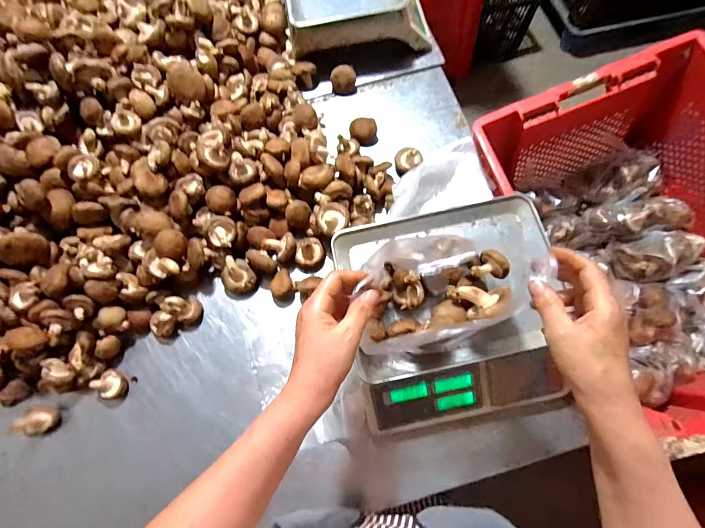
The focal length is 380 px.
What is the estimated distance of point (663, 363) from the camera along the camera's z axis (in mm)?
647

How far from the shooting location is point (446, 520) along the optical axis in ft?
1.48

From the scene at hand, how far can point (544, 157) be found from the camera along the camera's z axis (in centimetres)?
80.4

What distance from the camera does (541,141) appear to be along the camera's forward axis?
0.76 meters

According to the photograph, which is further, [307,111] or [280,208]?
[307,111]

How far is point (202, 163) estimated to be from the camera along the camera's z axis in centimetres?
65.5

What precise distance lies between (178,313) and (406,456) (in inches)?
17.65

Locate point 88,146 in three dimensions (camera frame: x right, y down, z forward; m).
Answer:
(-0.473, -0.211, 0.680)

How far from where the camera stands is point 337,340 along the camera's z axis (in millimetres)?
356

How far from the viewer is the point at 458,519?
0.45 meters

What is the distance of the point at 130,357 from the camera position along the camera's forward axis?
65.9cm

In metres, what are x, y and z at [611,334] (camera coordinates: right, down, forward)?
(0.224, 0.061, 0.328)

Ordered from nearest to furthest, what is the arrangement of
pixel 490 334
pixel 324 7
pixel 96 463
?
pixel 490 334
pixel 96 463
pixel 324 7

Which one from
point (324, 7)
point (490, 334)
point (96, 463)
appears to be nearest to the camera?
point (490, 334)

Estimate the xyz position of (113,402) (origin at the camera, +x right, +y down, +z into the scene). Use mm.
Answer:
(-397, 231, 630)

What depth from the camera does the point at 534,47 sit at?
170.5cm

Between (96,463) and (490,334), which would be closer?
(490,334)

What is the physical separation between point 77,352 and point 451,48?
4.773ft

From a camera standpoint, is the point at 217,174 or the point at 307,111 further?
the point at 307,111

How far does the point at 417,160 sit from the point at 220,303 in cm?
45.5

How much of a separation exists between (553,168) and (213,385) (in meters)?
0.82

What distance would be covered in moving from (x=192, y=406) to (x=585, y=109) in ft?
2.89

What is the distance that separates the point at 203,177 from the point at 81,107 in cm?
23.8
